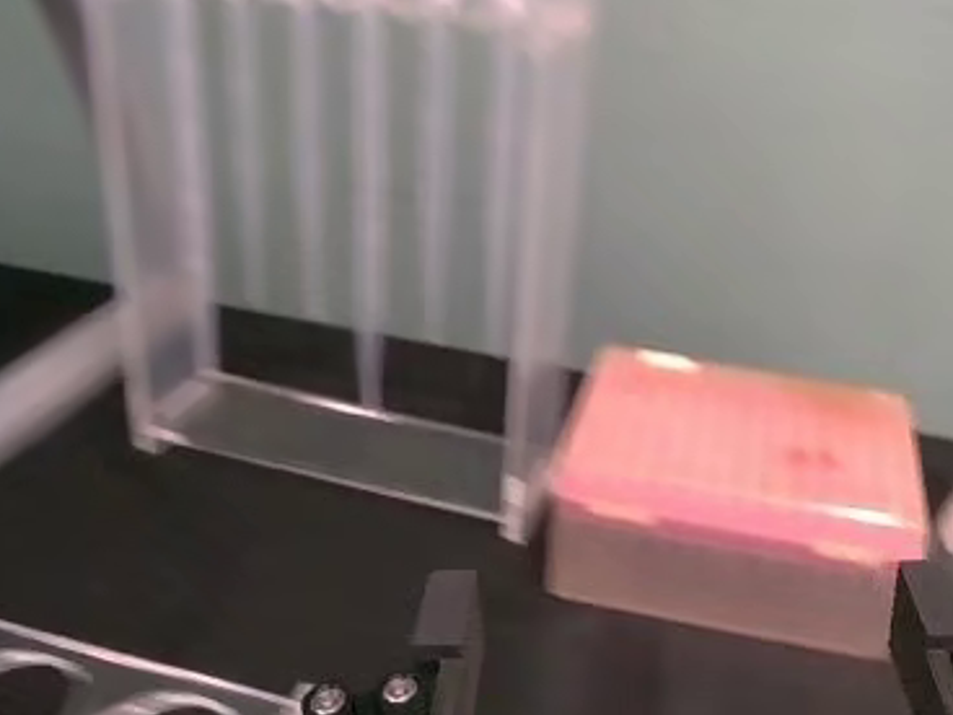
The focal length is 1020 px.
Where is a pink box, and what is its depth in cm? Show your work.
Location: (747, 501)
Endpoints: (552, 466), (926, 534)
Span in the image = √((926 − 552)² + (534 − 466)²) = 380 px
Actual span ≈ 11.6 cm
Depth = focal length × actual span ÷ span in the image = 1020 × 11.6 ÷ 380 = 31.1 cm
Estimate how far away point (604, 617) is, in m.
0.33
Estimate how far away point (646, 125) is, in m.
0.73
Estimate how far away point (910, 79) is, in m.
0.68
